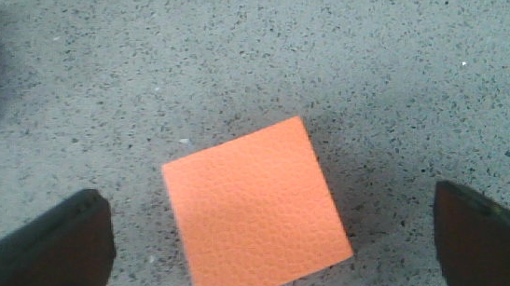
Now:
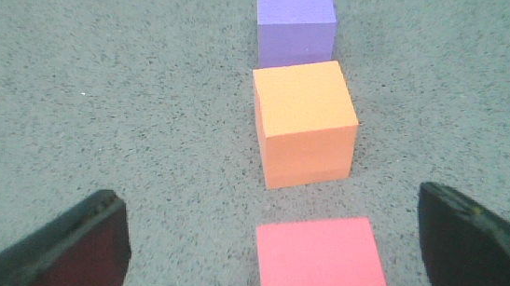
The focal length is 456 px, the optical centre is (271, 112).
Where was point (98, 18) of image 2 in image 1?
out of view
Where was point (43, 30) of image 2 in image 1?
out of view
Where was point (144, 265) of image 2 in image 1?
out of view
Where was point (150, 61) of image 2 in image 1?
out of view
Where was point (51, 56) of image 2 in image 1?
out of view
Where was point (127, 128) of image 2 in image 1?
out of view
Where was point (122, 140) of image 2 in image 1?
out of view
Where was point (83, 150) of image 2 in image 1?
out of view
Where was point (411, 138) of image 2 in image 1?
hidden
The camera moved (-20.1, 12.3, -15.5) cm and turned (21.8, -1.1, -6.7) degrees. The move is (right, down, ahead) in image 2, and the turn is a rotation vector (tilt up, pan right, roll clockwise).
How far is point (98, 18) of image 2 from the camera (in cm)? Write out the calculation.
Same point in image 1: out of view, so can't triangulate
Depth by eye: about 44.8 cm
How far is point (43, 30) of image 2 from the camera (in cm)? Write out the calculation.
Same point in image 1: out of view, so can't triangulate
Depth by eye: about 43.6 cm
